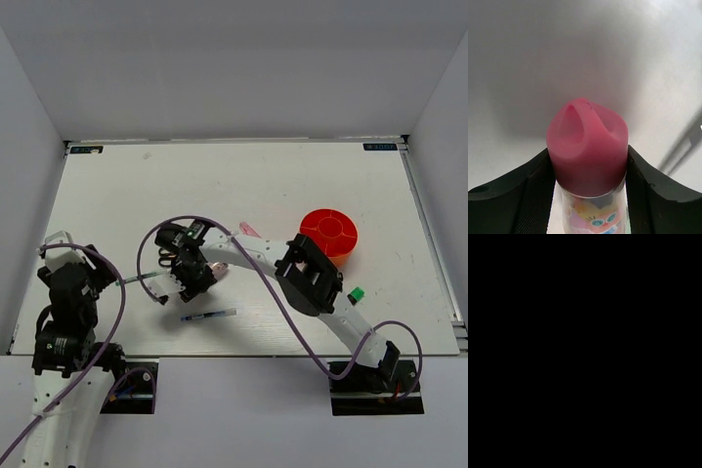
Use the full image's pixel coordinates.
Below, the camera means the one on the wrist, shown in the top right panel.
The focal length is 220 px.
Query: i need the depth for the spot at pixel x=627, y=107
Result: about 5.8 in
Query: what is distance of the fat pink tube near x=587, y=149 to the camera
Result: about 4.0 in
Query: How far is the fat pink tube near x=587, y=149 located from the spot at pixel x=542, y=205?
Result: about 1.4 in
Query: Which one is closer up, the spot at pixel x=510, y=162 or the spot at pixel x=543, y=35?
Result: the spot at pixel x=543, y=35
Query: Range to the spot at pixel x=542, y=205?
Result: about 4.1 in
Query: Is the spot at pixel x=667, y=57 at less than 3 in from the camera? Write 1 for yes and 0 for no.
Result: 0
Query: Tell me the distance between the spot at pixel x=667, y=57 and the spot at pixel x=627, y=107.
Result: about 1.6 in
